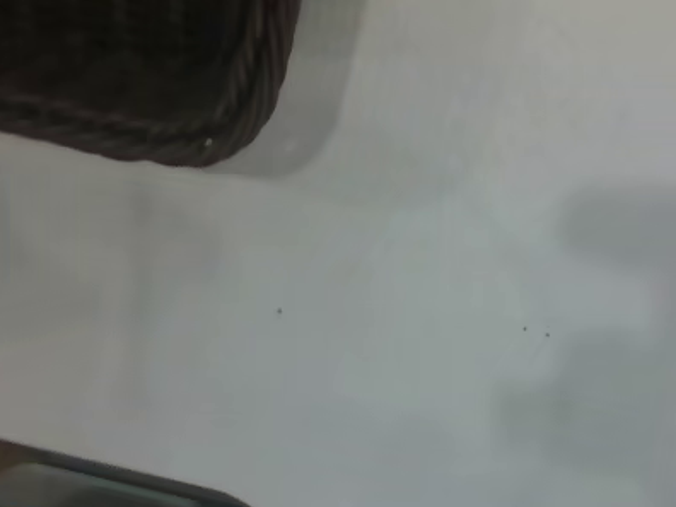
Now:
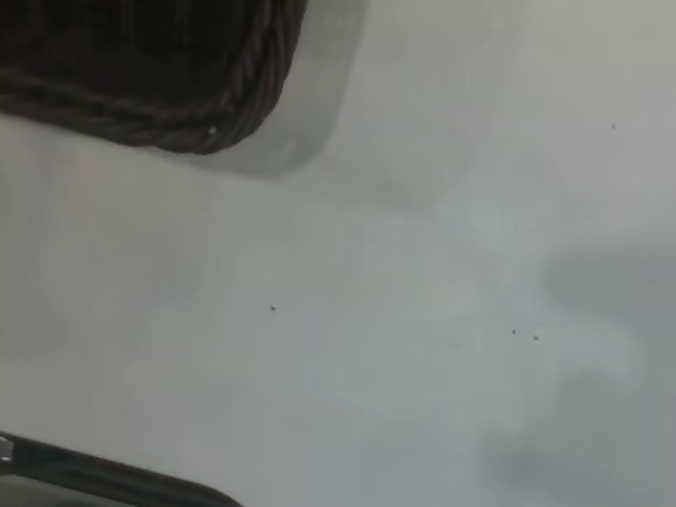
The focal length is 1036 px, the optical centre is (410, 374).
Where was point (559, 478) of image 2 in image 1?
[574, 476]
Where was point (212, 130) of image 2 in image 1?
[208, 142]
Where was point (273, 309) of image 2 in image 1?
[280, 313]
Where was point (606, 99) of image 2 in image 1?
[613, 88]
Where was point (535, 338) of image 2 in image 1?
[546, 335]
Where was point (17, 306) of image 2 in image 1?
[22, 317]
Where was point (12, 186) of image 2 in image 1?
[11, 196]
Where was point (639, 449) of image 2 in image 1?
[655, 445]
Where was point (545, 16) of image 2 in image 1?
[548, 3]
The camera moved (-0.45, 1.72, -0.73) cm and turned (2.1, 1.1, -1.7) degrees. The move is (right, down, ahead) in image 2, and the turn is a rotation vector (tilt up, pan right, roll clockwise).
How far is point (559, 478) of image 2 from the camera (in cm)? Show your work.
In image 1: (574, 476)
Lens distortion: small
With the camera's turn undone = (574, 476) rotated by (-2.1, -1.1, 1.7) degrees = (551, 519)
Disparity in y = 519 - 478 = 41 px
Pixels from centre = 519 - 374 = 145 px
Depth = (focal length * move down - pixels from centre * move ahead) / disparity = (1036 * 1.72 - 145 * (-0.73)) / 41 = (1781.92 - (-105.85)) / 41 = 1887.77 / 41 = 46.0 cm
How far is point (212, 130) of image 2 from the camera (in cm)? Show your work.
In image 1: (208, 142)
Lens distortion: small
With the camera's turn undone = (208, 142) rotated by (-2.1, -1.1, 1.7) degrees = (195, 175)
Disparity in y = 175 - 130 = 45 px
Pixels from centre = 175 - 374 = -199 px
Depth = (focal length * move down - pixels from centre * move ahead) / disparity = (1036 * 1.72 - (-199) * (-0.73)) / 45 = (1781.92 - 145.27) / 45 = 1636.65 / 45 = 36.4 cm
